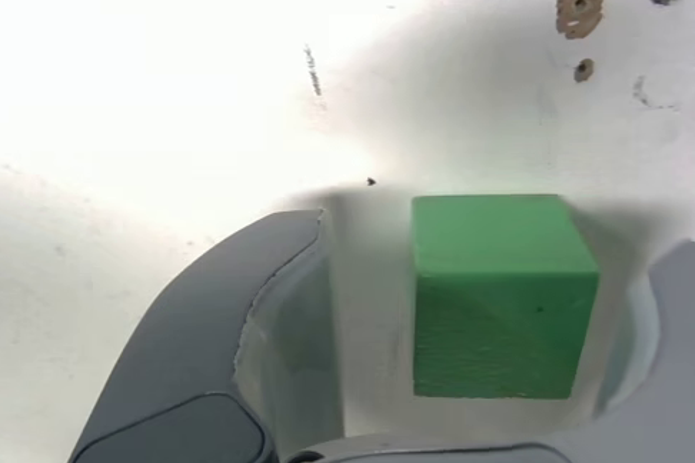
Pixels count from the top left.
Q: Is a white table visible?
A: Yes.
